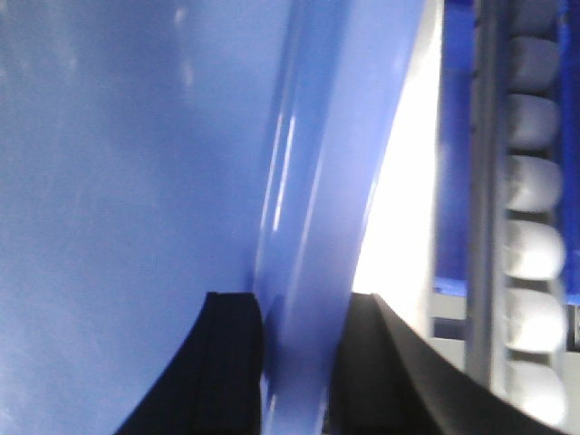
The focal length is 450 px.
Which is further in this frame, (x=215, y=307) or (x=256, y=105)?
(x=256, y=105)

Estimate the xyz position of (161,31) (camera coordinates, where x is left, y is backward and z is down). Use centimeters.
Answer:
(5.3, -19.1, -7.2)

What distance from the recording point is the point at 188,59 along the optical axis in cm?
19.1

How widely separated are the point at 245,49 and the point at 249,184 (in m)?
0.058

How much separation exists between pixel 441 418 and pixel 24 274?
16.8cm

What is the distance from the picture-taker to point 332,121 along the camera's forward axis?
0.102m

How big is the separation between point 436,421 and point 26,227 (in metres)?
0.170

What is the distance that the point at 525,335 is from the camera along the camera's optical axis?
0.735ft

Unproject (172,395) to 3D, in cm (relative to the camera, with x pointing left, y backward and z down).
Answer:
(1.9, -7.3, 3.1)

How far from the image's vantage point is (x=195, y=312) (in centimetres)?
18.3

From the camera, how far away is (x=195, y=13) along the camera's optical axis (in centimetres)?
19.2

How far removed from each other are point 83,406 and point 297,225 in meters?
0.133

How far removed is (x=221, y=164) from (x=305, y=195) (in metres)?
0.094

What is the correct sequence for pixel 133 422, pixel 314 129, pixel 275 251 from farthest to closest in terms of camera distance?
pixel 275 251 → pixel 314 129 → pixel 133 422

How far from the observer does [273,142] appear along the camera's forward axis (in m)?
0.188

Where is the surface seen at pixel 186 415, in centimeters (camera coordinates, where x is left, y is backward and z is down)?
(1.6, -6.9, 3.2)

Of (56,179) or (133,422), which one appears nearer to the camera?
(133,422)

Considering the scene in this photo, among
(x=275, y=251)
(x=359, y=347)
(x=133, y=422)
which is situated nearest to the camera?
(x=133, y=422)

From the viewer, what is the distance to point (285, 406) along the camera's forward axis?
100mm

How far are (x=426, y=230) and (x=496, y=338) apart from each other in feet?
0.240

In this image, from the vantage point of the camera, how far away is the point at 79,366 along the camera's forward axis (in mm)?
178

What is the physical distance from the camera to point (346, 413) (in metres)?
0.074

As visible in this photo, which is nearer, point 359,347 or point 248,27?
point 359,347
